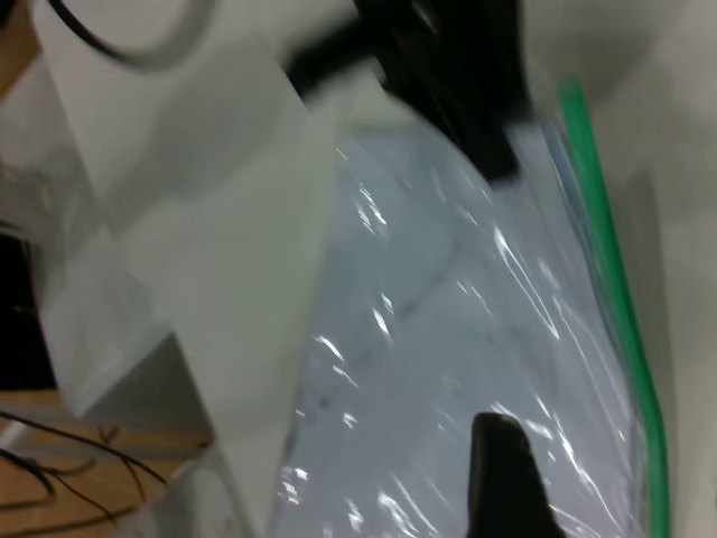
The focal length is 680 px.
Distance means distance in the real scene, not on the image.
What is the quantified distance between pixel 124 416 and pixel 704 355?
928mm

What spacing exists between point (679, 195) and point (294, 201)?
24.8 cm

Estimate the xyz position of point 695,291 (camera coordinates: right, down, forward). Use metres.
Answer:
(0.162, 0.008, 0.326)

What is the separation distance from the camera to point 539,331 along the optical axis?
0.36 meters

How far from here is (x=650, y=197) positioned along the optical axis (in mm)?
345

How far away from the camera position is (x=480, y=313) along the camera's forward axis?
0.39 metres

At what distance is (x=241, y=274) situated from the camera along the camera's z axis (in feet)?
1.63

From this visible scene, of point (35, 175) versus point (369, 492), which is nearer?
point (369, 492)

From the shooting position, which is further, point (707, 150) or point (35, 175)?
point (35, 175)

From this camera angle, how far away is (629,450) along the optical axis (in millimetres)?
331

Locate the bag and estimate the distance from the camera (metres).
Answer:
(426,335), 0.403 metres

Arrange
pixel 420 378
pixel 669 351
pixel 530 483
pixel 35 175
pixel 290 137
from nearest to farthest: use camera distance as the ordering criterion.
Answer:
pixel 530 483
pixel 669 351
pixel 420 378
pixel 290 137
pixel 35 175

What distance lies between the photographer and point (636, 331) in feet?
1.10

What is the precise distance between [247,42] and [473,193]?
24.6 centimetres

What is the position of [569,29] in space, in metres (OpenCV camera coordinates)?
(0.122, -0.138, 0.386)

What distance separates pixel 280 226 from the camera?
48.4 cm

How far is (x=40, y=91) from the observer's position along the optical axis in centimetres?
122.1

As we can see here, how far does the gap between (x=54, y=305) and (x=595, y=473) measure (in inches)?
37.51
